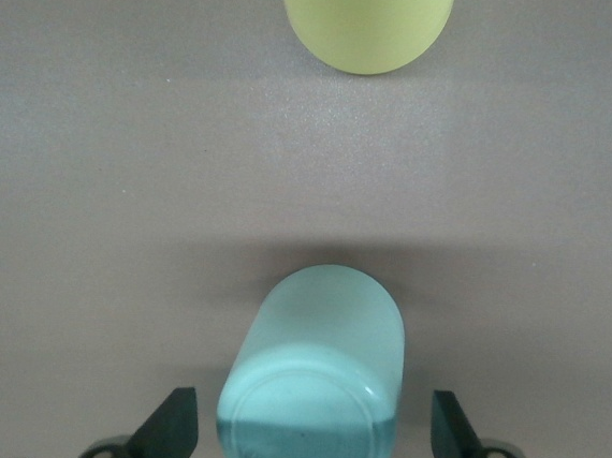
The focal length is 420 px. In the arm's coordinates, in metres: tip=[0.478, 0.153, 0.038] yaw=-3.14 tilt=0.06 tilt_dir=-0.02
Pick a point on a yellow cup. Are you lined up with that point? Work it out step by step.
Yellow cup: at (361, 32)
Going straight down, the gripper lands at: (318, 402)
Error right in the image ≈ 0.017 m
Error up in the image ≈ 0.140 m
Image right, in the arm's axes = (cos(yaw), sin(yaw)) = (cos(-3.14), sin(-3.14)) = (-1.000, -0.002)
Image up, in the arm's axes = (-sin(yaw), cos(yaw)) = (0.002, -1.000)
Move = error right × image right + error up × image up = 0.017 × (-1.000, -0.002) + 0.140 × (0.002, -1.000) = (-0.017, -0.140) m
Target = tip + move = (0.478, 0.153) + (-0.017, -0.140) = (0.461, 0.013) m
Distance to move = √((-0.017)² + (-0.140)²) = 0.141 m
Lined up (within 0.02 m)? 0.141 ≥ 0.02, so no
